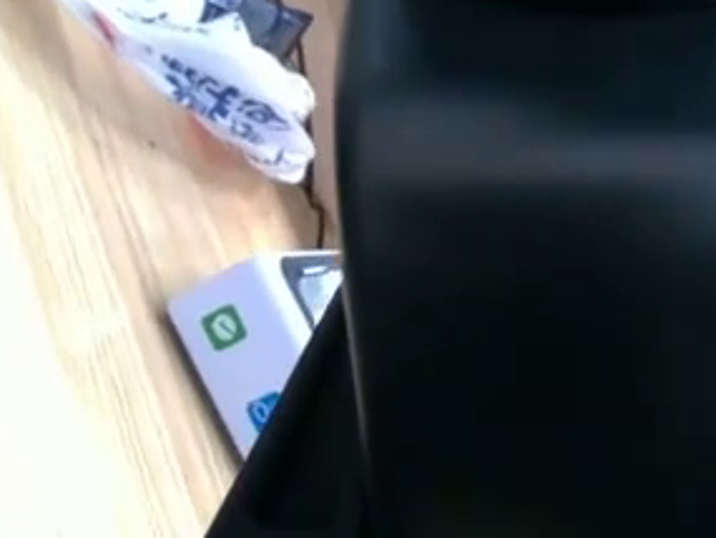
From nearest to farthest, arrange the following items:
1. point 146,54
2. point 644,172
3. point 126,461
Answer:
point 644,172 → point 126,461 → point 146,54

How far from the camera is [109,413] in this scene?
0.344 metres

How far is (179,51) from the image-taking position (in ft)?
1.483

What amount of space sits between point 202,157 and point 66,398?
0.279 metres

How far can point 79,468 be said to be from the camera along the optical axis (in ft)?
1.027

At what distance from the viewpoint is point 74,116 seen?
450mm

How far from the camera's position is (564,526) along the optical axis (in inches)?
2.54

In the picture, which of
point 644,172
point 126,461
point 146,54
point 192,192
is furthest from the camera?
point 192,192

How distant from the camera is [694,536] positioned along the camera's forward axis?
65mm

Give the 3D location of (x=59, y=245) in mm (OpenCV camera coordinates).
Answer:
(-127, -9, 377)

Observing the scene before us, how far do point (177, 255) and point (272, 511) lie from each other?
396mm

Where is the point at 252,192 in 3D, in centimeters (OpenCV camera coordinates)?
(-7.6, -5.6, 63.7)

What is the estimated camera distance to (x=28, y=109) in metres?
0.414

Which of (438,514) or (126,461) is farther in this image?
(126,461)

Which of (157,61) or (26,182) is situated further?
(157,61)

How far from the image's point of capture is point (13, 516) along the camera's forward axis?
276 mm

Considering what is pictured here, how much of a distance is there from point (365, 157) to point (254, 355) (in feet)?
1.152

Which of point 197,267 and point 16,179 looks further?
point 197,267

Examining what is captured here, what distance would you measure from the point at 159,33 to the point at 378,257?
424 mm

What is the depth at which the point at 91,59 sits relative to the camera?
0.505 m

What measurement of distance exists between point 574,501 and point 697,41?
0.035 metres

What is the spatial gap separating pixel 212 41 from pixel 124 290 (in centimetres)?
14.7

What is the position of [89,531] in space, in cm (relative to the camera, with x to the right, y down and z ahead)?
(-9.3, 9.3, 29.9)
